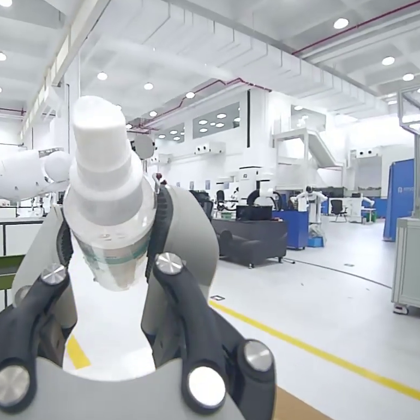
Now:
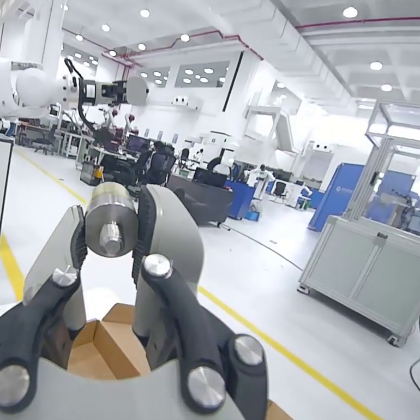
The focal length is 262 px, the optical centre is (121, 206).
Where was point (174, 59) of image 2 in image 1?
[185, 115]
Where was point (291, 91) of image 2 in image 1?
[311, 110]
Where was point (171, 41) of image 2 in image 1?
[178, 102]
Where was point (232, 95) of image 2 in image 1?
[252, 130]
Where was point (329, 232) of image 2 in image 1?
[404, 236]
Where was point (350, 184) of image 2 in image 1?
[409, 181]
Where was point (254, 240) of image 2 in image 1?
[326, 268]
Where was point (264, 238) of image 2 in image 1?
[337, 263]
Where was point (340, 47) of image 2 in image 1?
[344, 56]
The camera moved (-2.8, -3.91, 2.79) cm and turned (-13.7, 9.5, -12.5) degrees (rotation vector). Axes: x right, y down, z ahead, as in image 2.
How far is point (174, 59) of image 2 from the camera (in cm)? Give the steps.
Match in image 1: (185, 115)
Lens distortion: small
Without the rotation = (185, 115) rotated by (13.7, -9.5, 12.5) degrees = (172, 55)
Shift in y = 55 − 59 = -4 px, too small to triangulate
Estimated depth ≈ 641.9 cm
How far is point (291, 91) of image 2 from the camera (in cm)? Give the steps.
Match in image 1: (311, 110)
Lens distortion: too large to triangulate
Estimated depth ≈ 575.4 cm
